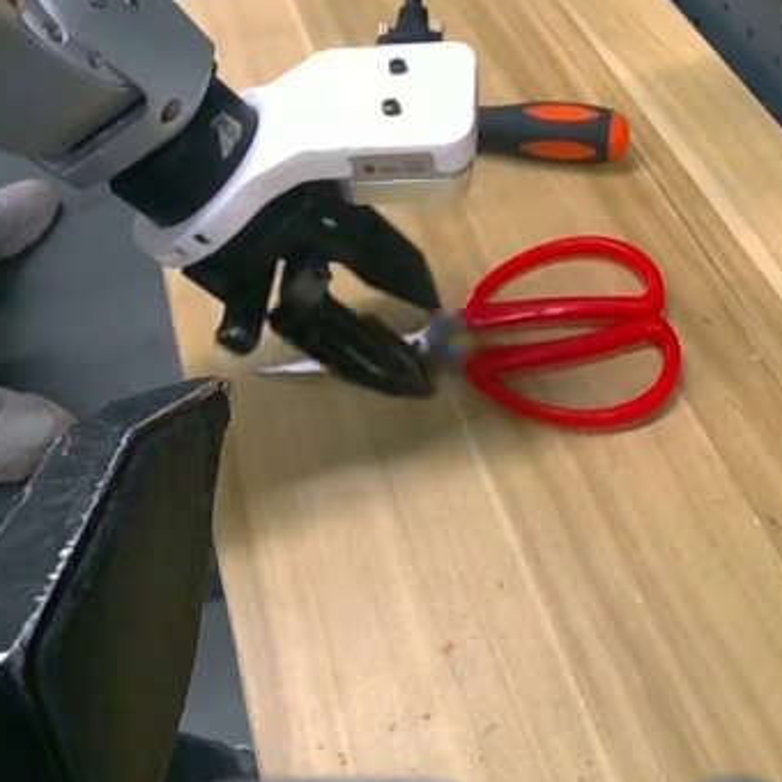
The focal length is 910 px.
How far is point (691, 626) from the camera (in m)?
0.28
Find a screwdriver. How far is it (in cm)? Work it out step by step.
Position in the image: (530, 129)
Edges: (554, 102), (554, 159)
Apparent span = 159 - 102 = 57 px
True span ≈ 2.5 cm
Depth = focal length × true span / apparent span = 910 × 2.5 / 57 = 39.9 cm
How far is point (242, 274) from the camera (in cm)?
29.0
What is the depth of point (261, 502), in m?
0.31
